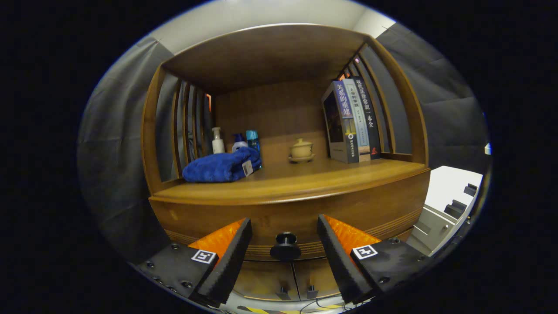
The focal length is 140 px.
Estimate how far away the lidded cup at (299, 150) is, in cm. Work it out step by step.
Actual span ≈ 7.3 cm
Edge pixels: (290, 150), (312, 150)
Apparent span = 312 − 290 = 22 px
Distance = focal length × actual span ÷ apparent span = 140 × 7.3 ÷ 22 = 46.5 cm
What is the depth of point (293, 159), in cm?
47.9
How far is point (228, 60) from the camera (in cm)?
30.5
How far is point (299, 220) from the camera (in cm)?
17.6
